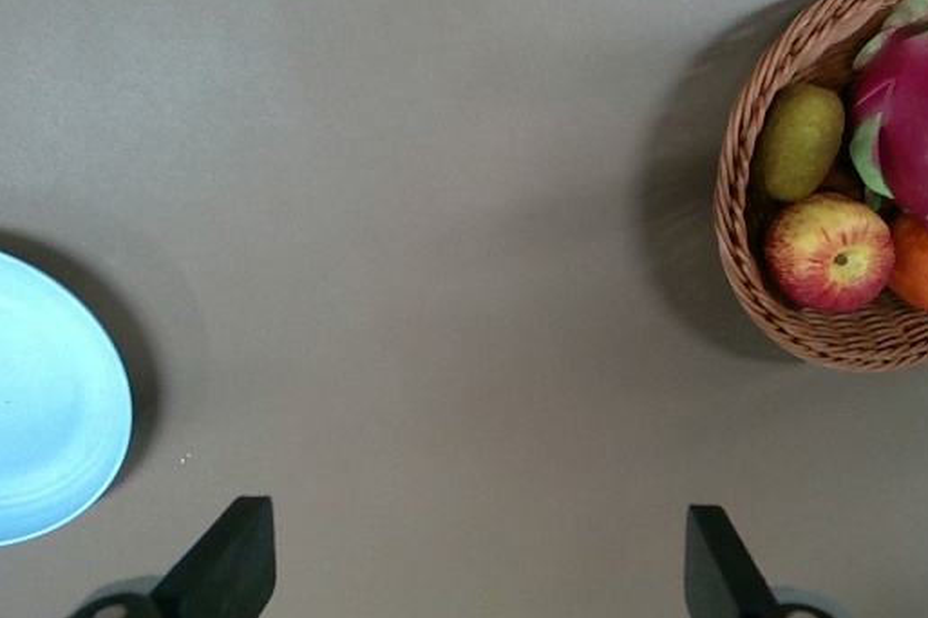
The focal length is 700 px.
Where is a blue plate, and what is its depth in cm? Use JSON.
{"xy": [13, 389], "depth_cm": 42.7}
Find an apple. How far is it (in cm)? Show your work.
Pixel: (831, 252)
Edge pixels: (784, 208), (875, 299)
Apparent size = √((875 - 784)² + (299 - 208)²) = 129 px
Physical size ≈ 7.6 cm
Depth = focal length · physical size / apparent size = 700 · 7.6 / 129 = 41.2 cm
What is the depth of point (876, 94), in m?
0.387
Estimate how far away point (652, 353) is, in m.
0.492
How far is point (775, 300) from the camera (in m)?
0.431
